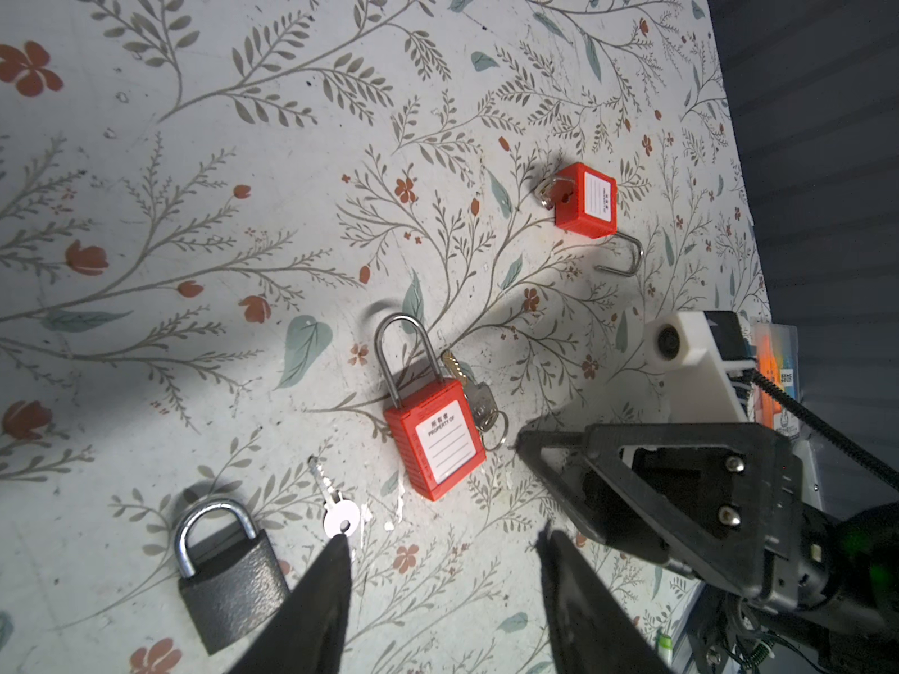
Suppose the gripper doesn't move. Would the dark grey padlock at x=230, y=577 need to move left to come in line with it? no
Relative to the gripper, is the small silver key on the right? no
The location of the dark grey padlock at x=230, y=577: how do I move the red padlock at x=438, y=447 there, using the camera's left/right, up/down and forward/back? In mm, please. left by 78 mm / down by 34 mm / back by 45 mm
